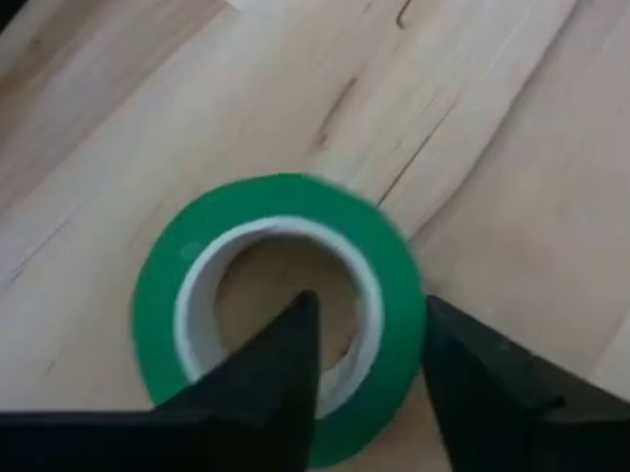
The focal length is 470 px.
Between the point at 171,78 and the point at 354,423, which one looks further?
the point at 171,78

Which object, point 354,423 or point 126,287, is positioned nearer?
point 354,423

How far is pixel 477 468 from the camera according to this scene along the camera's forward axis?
0.075m

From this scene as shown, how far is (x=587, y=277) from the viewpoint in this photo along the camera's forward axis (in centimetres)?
12.6

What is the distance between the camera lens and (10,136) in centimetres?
14.0

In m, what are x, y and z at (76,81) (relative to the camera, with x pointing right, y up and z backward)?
(-0.072, 0.046, -0.141)

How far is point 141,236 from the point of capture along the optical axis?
134 millimetres

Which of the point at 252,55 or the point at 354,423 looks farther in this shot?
the point at 252,55

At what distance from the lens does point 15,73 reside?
14.2cm

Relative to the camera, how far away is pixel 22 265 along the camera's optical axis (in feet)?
0.442

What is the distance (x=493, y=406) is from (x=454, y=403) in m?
0.017

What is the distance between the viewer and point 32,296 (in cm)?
13.4

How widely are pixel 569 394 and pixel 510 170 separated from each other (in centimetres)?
8.4

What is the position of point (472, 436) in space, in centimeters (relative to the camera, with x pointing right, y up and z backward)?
(2.6, -3.3, -7.6)

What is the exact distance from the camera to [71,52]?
0.143 metres

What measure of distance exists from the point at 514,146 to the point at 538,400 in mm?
91

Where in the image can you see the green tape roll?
[281, 196]

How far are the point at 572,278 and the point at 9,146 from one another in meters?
0.166
